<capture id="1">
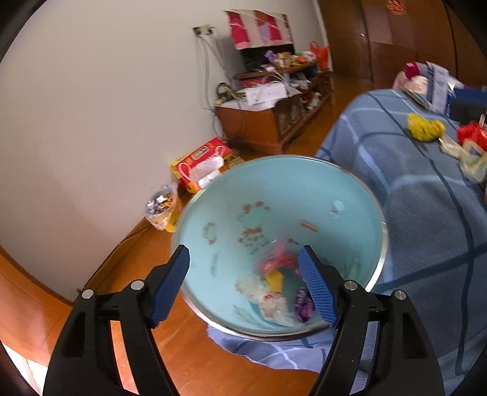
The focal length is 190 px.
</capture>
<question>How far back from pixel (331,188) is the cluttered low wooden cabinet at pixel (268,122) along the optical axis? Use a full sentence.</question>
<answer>How much farther the cluttered low wooden cabinet at pixel (268,122) is than pixel (331,188) from the camera: 90 cm.</answer>
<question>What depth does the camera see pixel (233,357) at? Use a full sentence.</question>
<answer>Judging by eye, pixel (233,357) is 54 cm from the camera.</answer>
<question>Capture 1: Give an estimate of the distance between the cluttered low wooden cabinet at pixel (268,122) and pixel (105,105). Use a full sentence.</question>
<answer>The segment joining the cluttered low wooden cabinet at pixel (268,122) and pixel (105,105) has a length of 101 cm.</answer>
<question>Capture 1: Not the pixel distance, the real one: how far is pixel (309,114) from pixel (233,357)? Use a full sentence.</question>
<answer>As the crow flies, pixel (309,114) to pixel (233,357) is 175 cm.</answer>
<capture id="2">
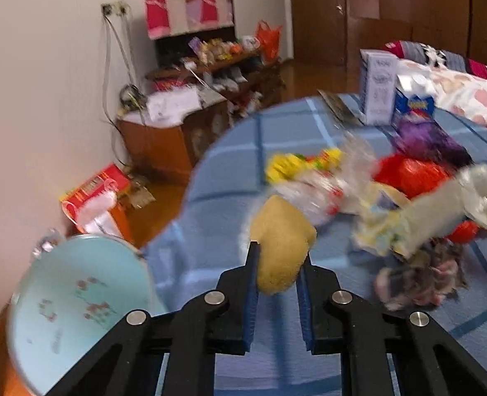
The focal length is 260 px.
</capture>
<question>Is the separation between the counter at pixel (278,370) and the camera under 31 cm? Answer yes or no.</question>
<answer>yes</answer>
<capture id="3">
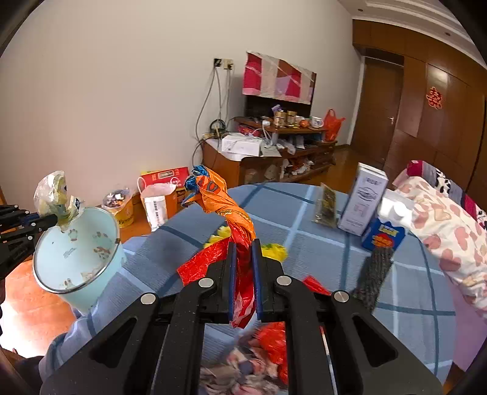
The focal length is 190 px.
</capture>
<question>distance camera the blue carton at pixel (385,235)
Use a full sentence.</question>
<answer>The blue carton at pixel (385,235) sits 26 cm from the camera.</answer>
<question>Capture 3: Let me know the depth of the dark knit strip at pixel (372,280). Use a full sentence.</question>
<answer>The image puts the dark knit strip at pixel (372,280) at a depth of 20 cm.</answer>
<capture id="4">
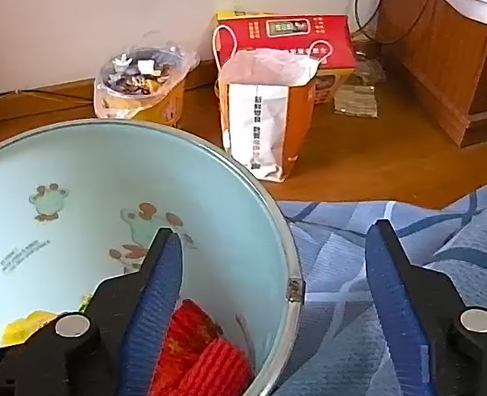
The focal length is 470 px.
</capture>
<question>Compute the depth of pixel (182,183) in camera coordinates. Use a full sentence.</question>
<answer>Pixel (182,183) lies at roughly 31 cm from the camera.</answer>
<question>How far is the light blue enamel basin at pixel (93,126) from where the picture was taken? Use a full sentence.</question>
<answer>The camera sees the light blue enamel basin at pixel (93,126) at a depth of 29 cm.</answer>
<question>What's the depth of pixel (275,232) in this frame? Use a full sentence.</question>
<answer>The estimated depth of pixel (275,232) from the camera is 24 cm.</answer>
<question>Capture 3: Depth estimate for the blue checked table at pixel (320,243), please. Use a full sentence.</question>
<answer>The camera is separated from the blue checked table at pixel (320,243) by 30 cm.</answer>
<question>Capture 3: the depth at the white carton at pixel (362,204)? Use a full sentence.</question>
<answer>The depth of the white carton at pixel (362,204) is 29 cm.</answer>
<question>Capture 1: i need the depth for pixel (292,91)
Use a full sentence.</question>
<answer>The distance from the camera to pixel (292,91) is 108 cm.</answer>
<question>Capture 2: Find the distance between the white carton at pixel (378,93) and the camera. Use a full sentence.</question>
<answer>From the lens, the white carton at pixel (378,93) is about 36 cm away.</answer>
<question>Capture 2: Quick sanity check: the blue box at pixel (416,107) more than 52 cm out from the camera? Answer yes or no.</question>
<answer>no</answer>
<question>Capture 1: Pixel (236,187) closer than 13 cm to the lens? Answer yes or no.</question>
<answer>no</answer>
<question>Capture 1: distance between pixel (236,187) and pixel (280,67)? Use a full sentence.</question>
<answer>The vector from pixel (236,187) to pixel (280,67) has a length of 132 cm.</answer>
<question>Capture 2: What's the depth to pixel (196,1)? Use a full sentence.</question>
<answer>In camera coordinates, pixel (196,1) has a depth of 130 cm.</answer>
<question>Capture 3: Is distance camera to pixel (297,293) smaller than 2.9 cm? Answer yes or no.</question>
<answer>no</answer>
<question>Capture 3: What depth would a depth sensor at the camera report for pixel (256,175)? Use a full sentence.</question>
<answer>The camera's distance to pixel (256,175) comes out to 135 cm.</answer>
